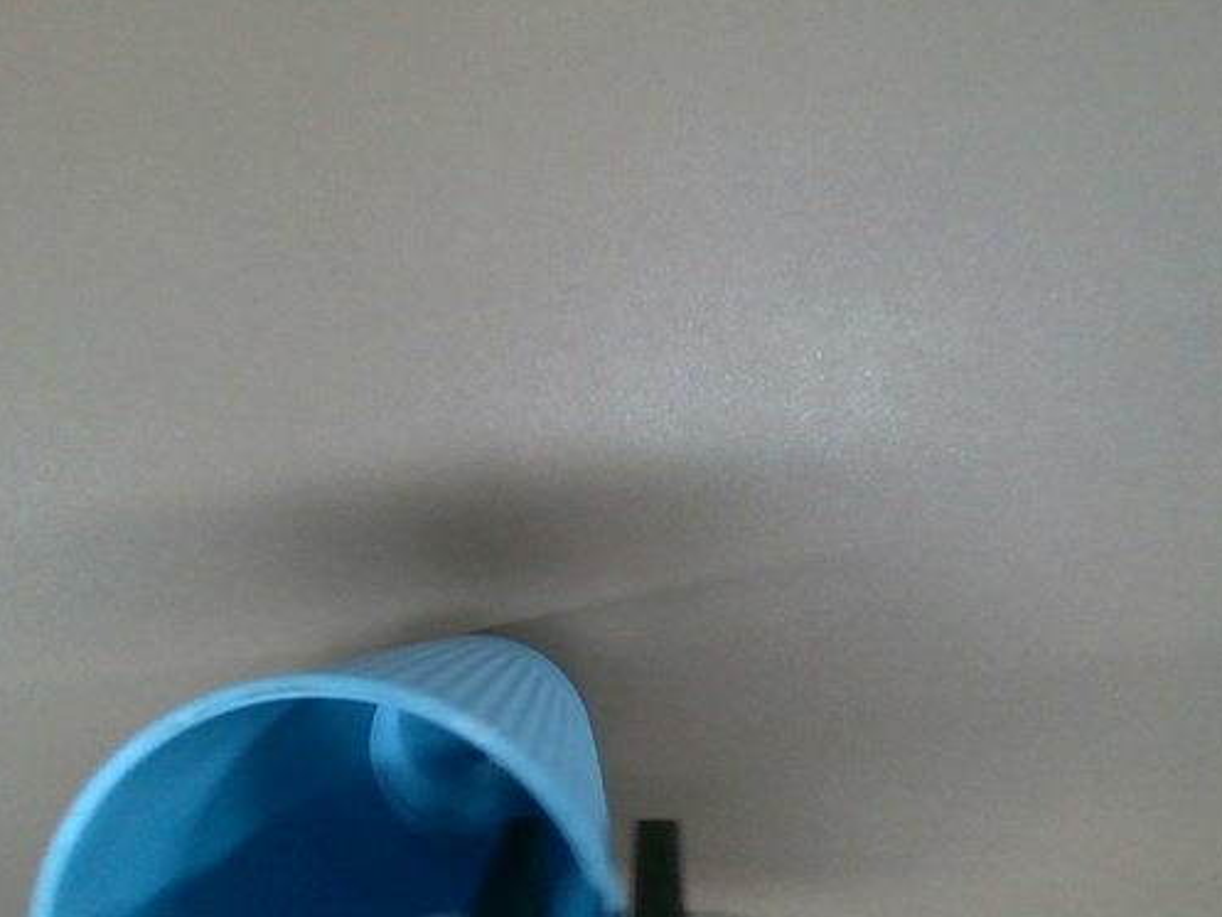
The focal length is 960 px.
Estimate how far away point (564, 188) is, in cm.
22.3
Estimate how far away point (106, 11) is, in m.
0.22
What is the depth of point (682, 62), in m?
0.22
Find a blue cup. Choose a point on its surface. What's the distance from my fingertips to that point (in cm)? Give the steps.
Where the fingertips would meet: pixel (590, 873), depth ~ 16.4 cm
Blue cup: pixel (315, 817), depth ~ 21.0 cm
Forward = object depth - fingertip depth = 21.0 - 16.4 = 4.6 cm
Right of the fingertips ~ -6.4 cm
Down from the fingertips ~ 0.5 cm
Distance = sqrt(forward**2 + right**2 + down**2) = sqrt(4.6**2 + (-6.4)**2 + 0.5**2) = 7.9 cm
